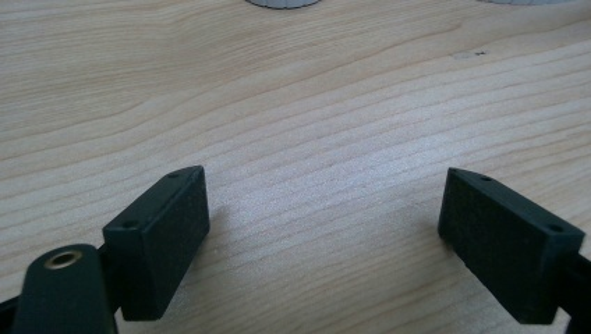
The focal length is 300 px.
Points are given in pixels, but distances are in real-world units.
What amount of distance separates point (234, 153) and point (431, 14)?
0.16 metres

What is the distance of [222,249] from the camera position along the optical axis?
4.93 inches

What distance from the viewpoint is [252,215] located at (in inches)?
5.19

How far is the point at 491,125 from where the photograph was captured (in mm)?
163

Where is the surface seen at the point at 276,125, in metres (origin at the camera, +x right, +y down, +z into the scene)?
(-0.010, -0.021, 0.154)

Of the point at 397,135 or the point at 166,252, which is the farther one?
the point at 397,135

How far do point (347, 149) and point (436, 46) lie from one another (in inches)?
3.77

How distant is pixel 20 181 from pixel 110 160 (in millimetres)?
38

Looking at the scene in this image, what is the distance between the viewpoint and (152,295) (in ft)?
0.21

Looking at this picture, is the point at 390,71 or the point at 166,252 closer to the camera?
the point at 166,252

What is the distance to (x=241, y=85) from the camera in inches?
6.17

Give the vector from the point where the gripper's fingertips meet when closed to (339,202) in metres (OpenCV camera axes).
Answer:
(0.010, 0.009, 0.026)

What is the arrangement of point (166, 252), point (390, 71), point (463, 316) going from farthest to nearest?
point (390, 71)
point (463, 316)
point (166, 252)

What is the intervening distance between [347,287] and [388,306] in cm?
1.8

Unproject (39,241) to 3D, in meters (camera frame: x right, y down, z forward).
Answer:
(-0.104, 0.030, 0.122)

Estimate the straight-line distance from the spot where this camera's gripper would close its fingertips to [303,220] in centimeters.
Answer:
2.7

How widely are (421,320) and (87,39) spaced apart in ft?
0.71

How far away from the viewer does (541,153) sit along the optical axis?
0.519 ft

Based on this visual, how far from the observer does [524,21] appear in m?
0.20

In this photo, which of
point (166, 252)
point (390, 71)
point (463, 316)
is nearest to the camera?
point (166, 252)

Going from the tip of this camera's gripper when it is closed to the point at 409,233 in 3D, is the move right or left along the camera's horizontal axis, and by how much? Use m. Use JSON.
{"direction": "right", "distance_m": 0.042}

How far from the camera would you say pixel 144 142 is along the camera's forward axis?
0.14 meters

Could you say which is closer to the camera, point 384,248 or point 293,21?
point 384,248

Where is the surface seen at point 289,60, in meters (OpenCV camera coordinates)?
(-0.004, -0.060, 0.170)

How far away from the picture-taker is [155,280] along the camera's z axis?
6.4 centimetres

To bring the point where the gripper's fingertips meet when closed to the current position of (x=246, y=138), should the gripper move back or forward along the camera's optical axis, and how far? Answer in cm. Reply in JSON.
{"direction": "forward", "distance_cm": 3.1}

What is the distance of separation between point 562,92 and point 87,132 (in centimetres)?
25.9
